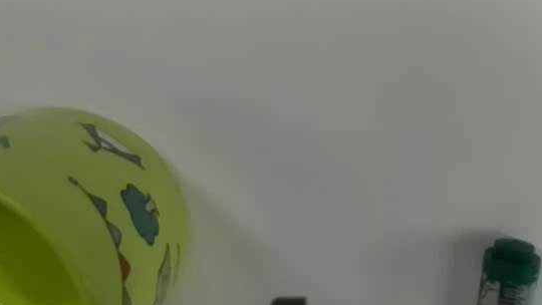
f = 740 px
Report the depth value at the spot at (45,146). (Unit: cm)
20.7 cm
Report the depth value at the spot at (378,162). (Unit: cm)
25.8 cm
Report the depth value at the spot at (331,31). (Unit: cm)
25.2 cm
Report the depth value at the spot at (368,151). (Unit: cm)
25.8 cm
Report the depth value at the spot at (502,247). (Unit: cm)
24.7 cm
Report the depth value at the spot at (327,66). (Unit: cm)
25.5 cm
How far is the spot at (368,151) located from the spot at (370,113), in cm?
1.3 cm
